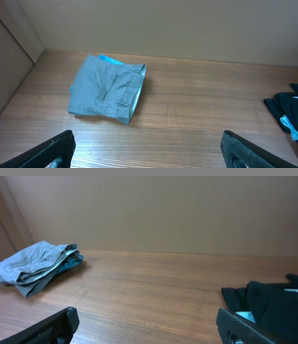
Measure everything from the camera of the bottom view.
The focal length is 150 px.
sideways move needed to align with the black garment at column 265, row 297?
1. right: 26.6 cm
2. left: 26.6 cm
1. right: 26.6 cm
After a 30 cm push forward along its pointing axis, is the end effector still shy of the black garment at column 265, row 297?
1. Yes
2. No
2. No
